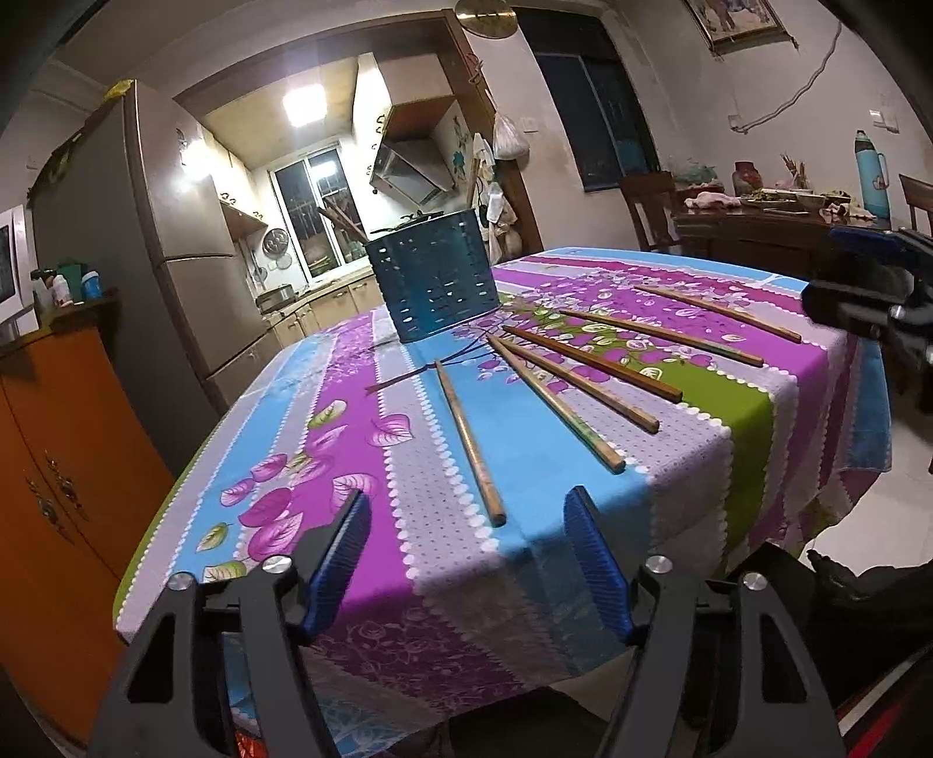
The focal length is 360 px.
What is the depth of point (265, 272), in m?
3.033
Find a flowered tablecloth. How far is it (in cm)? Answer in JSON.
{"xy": [327, 442], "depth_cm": 28.2}
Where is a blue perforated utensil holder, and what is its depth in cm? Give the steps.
Position in the image: (431, 286)
Opposite edges: (382, 293), (487, 255)
Apparent span = sqrt((487 - 382)**2 + (293 - 255)**2) = 112 px
Actual span ~ 14.5 cm
Depth = focal length * actual span / apparent span = 360 * 14.5 / 112 = 46.6 cm
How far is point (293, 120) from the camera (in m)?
2.075
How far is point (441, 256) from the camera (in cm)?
42.6
